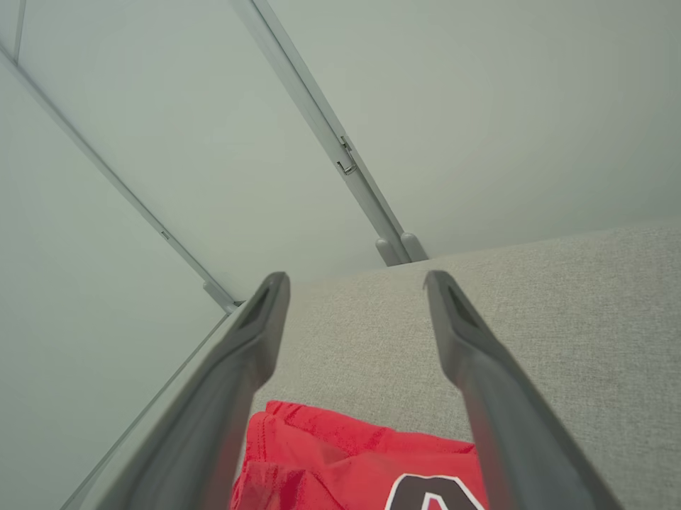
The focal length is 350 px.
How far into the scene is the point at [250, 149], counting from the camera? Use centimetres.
That's 78.1 centimetres.

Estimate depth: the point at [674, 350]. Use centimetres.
19.6 centimetres or so.

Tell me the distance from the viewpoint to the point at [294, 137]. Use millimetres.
Approximately 707 millimetres.

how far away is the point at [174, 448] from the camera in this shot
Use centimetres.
The depth is 6.1 centimetres.

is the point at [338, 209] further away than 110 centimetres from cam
no

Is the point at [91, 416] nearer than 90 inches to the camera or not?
yes

